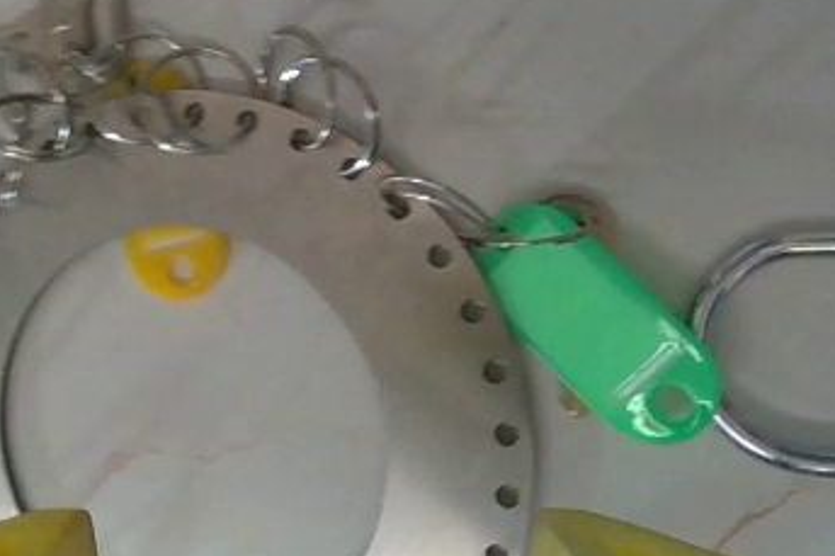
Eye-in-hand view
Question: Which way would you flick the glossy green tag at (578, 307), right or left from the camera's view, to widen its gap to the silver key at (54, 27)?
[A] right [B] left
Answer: A

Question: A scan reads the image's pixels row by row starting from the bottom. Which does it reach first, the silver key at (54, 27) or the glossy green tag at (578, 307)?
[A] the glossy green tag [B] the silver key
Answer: A

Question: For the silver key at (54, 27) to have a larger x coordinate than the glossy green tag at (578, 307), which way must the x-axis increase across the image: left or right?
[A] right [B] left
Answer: B

